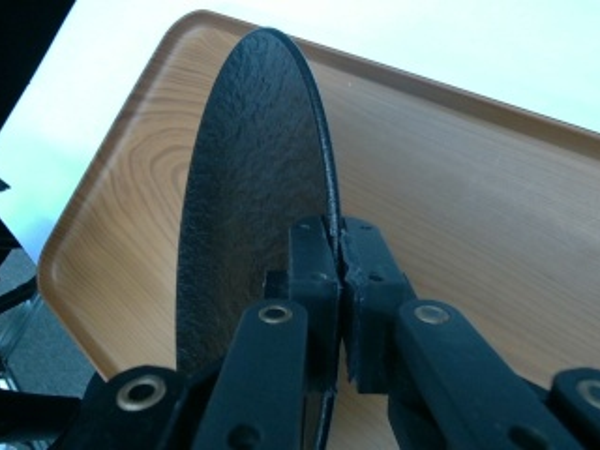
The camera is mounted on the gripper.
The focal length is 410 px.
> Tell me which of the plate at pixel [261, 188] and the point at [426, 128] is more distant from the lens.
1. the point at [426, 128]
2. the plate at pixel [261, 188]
1
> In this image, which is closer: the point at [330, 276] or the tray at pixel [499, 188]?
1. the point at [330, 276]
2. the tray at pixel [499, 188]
1
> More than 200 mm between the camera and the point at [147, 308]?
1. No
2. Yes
2
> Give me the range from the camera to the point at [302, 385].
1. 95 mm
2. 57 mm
2
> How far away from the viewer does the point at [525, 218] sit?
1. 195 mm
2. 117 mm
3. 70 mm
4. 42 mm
1
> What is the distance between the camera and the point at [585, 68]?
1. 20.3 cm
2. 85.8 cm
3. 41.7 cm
1
